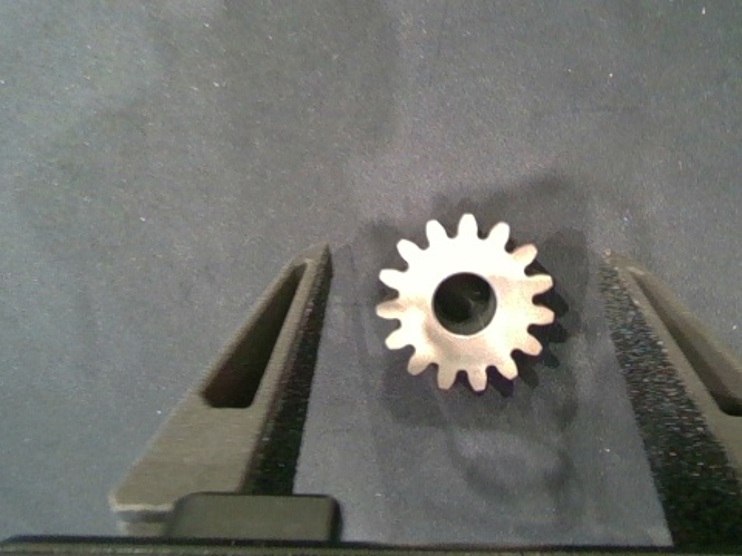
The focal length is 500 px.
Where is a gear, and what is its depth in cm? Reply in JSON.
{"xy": [464, 309], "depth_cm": 13.8}
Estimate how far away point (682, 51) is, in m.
0.134
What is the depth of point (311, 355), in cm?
9.9
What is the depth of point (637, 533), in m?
0.147
